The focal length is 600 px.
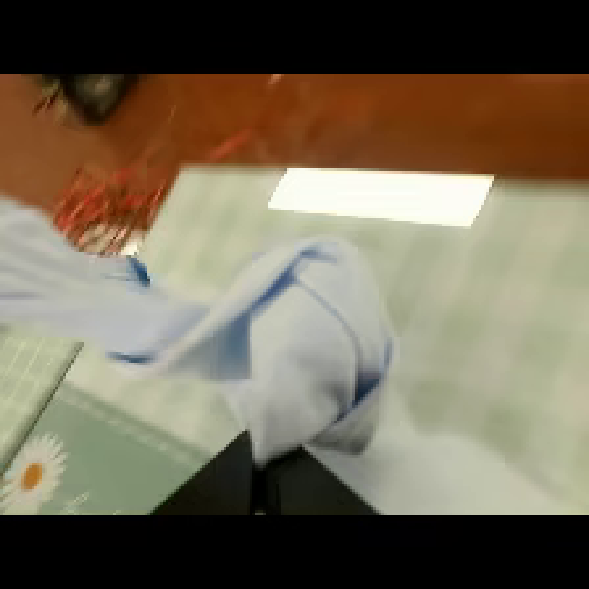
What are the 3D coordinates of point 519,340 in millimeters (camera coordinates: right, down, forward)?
(230, 12, 526)

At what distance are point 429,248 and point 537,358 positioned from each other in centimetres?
15.1

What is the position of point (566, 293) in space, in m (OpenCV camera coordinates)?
(0.264, -0.029, 0.514)

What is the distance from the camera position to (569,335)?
1.654 ft

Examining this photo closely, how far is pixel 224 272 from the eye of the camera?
722mm

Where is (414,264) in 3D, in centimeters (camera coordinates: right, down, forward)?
(15.8, -6.3, 60.2)

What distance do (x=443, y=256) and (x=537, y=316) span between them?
108 mm

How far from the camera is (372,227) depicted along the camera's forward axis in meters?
0.643

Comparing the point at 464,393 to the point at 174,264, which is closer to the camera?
the point at 464,393

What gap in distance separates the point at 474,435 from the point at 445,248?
0.186 metres

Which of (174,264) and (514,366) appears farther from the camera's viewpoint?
(174,264)

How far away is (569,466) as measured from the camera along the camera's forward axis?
1.536 ft

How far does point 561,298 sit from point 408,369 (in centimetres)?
14.2

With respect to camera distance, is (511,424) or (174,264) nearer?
(511,424)

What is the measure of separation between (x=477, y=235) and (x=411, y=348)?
125mm

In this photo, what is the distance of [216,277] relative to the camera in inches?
28.57

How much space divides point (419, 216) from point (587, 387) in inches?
9.10

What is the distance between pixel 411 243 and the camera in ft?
2.008

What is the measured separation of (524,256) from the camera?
21.40 inches

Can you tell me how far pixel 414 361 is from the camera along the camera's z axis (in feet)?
1.851

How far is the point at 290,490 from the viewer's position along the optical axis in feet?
0.480
